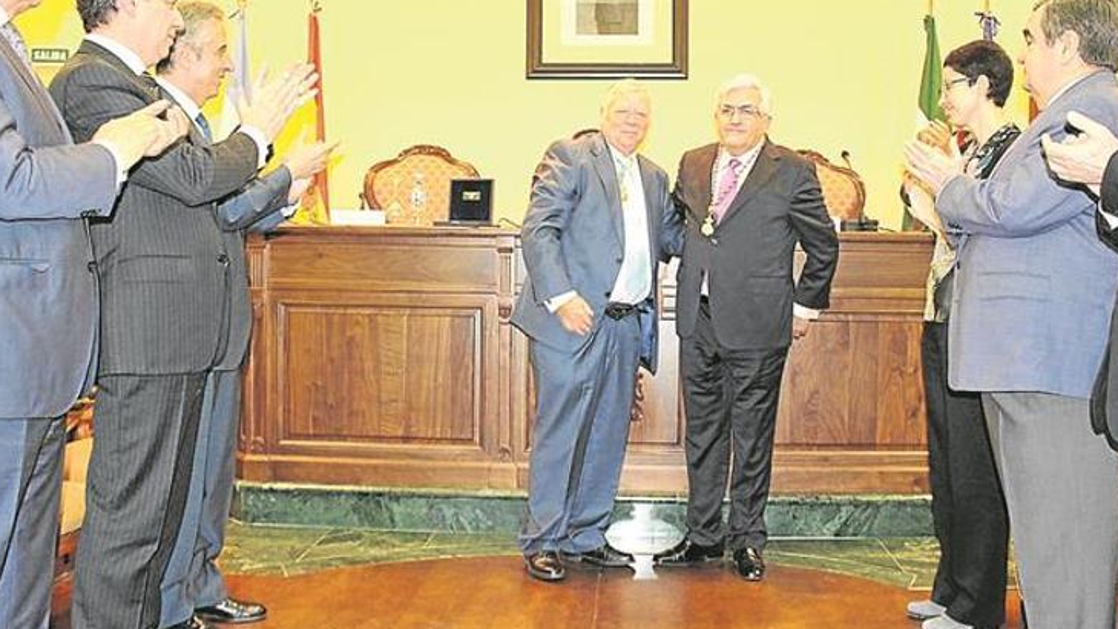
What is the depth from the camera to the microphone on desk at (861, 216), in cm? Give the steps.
Edge pixels: (847, 150), (859, 230)
Physical size across the view ~ 32.3 cm
Apparent size = sqrt((859 - 847)**2 + (230 - 150)**2) = 81 px
Focal length ~ 1260 px
Depth = focal length * physical size / apparent size = 1260 * 32.3 / 81 = 502.4 cm
